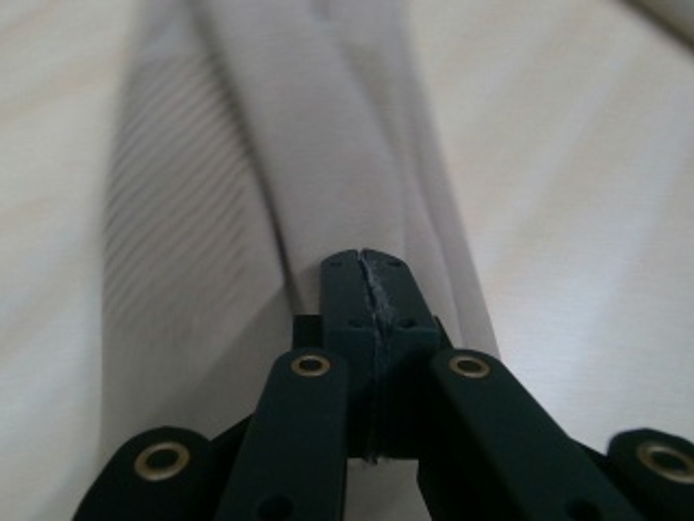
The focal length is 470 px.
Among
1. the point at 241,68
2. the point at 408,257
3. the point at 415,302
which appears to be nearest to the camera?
the point at 415,302

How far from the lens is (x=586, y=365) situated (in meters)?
0.12

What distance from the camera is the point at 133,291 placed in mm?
93

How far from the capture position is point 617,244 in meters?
0.14

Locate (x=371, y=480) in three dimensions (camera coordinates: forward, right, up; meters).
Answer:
(0.085, 0.004, -0.040)

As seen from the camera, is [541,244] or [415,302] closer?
[415,302]

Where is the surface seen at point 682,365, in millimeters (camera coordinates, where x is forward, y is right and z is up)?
(130, 89, -28)

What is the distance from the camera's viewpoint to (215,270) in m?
0.10

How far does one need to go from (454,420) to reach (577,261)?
0.298ft

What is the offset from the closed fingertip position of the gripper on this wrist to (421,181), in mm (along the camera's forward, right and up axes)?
(5, 16, 27)

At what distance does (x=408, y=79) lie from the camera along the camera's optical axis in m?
0.14

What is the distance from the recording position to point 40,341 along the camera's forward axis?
10.5cm

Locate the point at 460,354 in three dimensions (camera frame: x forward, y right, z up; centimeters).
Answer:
(7.6, 1.8, -1.5)

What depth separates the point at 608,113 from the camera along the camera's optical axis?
0.518 feet

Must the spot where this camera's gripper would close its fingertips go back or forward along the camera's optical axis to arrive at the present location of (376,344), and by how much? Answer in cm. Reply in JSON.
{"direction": "back", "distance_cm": 3.6}

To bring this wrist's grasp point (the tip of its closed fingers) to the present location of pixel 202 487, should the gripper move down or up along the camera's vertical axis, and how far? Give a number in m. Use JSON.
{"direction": "down", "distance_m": 0.018}

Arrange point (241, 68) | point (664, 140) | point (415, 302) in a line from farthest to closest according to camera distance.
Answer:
point (664, 140) > point (241, 68) > point (415, 302)

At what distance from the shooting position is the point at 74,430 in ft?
0.33

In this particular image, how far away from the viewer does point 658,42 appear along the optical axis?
174 mm

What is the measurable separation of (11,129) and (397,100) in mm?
106

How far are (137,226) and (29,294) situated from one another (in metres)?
0.04

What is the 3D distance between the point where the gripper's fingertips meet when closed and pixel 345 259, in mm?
17

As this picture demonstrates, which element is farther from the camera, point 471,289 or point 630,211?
point 630,211

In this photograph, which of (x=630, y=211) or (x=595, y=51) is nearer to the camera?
(x=630, y=211)

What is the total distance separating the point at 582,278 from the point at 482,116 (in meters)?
0.06

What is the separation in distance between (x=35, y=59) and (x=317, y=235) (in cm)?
10.1
